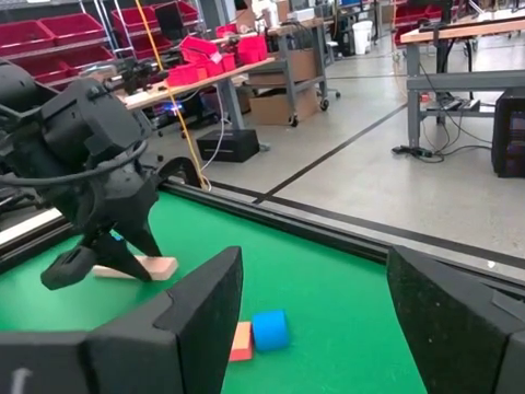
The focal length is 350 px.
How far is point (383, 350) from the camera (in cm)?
29.3
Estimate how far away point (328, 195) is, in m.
2.334
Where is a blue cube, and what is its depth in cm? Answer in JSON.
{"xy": [270, 327], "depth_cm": 31.6}
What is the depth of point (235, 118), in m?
3.363
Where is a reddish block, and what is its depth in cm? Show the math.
Pixel: (242, 342)
Edges: (240, 360), (243, 322)
Span in pixels = √((243 − 240)² + (360 − 322)²) = 38 px
Physical span ≈ 3.2 cm
Distance = focal length × physical span ÷ span in pixels = 350 × 3.2 ÷ 38 = 29.5 cm
